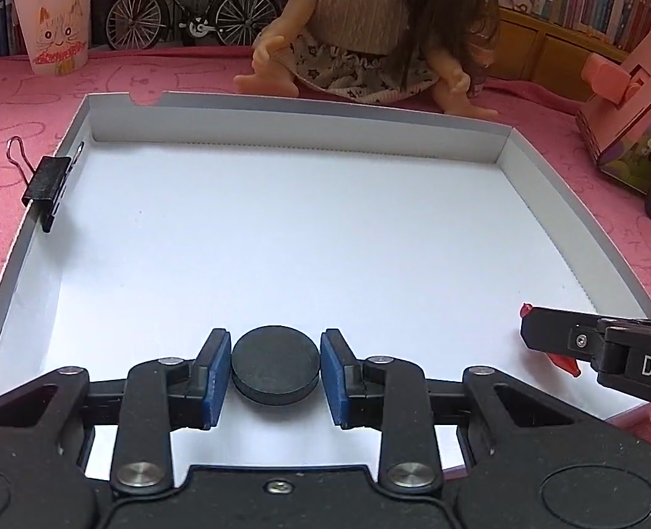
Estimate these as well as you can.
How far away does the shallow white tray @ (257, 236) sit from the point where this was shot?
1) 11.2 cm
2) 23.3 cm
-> 2)
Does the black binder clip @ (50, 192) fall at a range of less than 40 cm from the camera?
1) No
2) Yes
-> 2)
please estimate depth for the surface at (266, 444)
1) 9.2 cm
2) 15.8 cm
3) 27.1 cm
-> 2)
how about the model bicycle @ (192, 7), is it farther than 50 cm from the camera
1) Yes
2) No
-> 2)
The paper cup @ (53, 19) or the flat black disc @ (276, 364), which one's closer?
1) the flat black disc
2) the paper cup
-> 1)
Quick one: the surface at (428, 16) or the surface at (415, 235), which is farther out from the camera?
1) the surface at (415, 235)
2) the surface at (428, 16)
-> 2)
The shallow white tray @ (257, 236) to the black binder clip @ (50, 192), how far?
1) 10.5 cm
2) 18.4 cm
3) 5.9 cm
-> 1)
